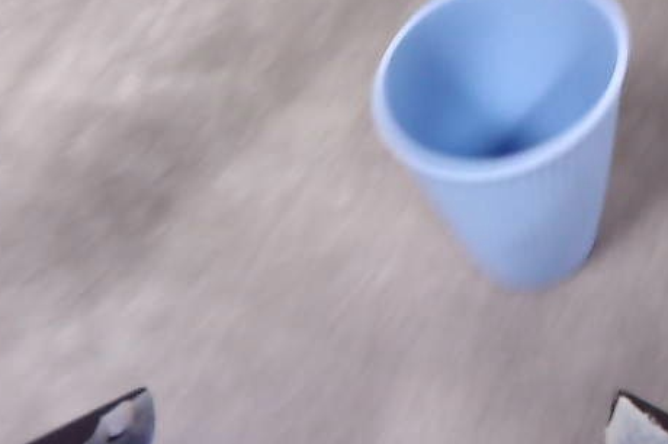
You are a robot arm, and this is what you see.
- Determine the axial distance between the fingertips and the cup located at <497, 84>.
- 6.4in
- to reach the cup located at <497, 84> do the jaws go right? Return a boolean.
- true
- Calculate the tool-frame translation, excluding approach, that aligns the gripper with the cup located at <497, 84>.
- right: 1.8in; up: 2.0in
